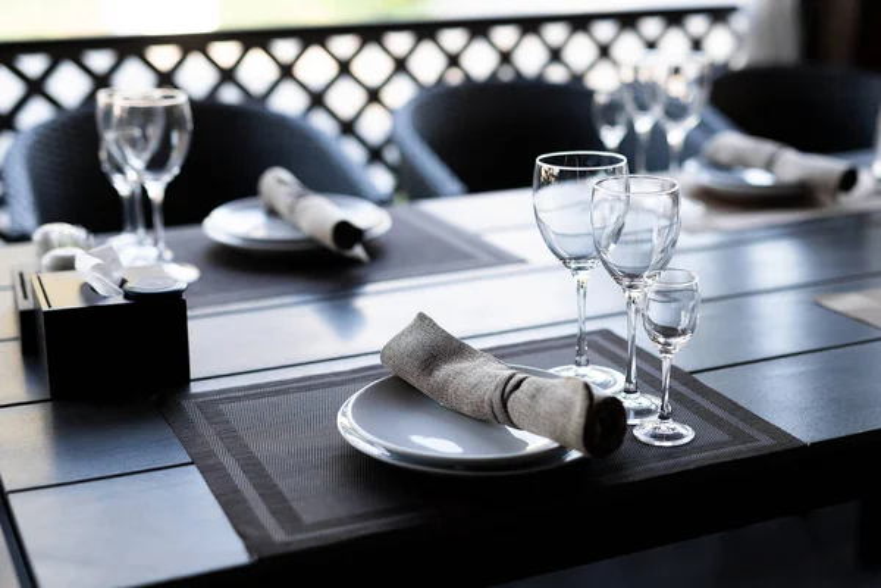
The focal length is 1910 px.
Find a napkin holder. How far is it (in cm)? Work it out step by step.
Location: (107, 340)
Edges: (35, 319), (188, 363)
Size in the image = sqrt((188 - 35)**2 + (363 - 319)**2) = 159 px
Real size ~ 13.5 cm
Distance = focal length * real size / size in the image = 1910 * 13.5 / 159 = 162.2 cm
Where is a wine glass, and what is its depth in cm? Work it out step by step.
Location: (635, 255)
Edges: (635, 175), (635, 422)
Size in the image = 422 - 175 = 247 px
Real size ~ 19.3 cm
Distance = focal length * real size / size in the image = 1910 * 19.3 / 247 = 149.2 cm
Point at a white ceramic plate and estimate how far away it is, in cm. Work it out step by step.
Location: (439, 431)
Edges: (339, 413), (577, 454)
Size in the image = sqrt((577 - 339)**2 + (454 - 413)**2) = 242 px
Real size ~ 18.7 cm
Distance = focal length * real size / size in the image = 1910 * 18.7 / 242 = 147.6 cm
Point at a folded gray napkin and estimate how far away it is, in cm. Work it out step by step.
Location: (504, 390)
Edges: (386, 343), (621, 437)
Size in the image = sqrt((621 - 386)**2 + (437 - 343)**2) = 253 px
Real size ~ 19.4 cm
Distance = focal length * real size / size in the image = 1910 * 19.4 / 253 = 146.5 cm
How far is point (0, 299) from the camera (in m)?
1.917
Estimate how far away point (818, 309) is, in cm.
186.5
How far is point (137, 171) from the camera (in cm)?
196.9
